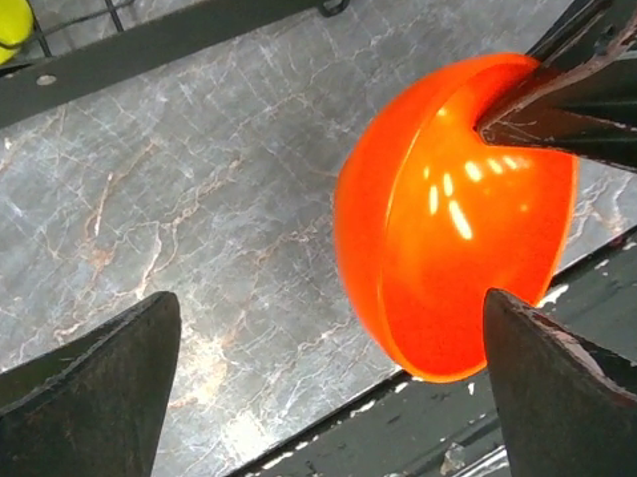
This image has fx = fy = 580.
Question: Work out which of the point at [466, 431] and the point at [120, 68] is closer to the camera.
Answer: Closer: the point at [120, 68]

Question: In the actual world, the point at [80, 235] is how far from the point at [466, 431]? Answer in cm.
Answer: 23.3 centimeters

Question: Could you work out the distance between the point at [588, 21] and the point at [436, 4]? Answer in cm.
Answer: roughly 16.0 centimeters

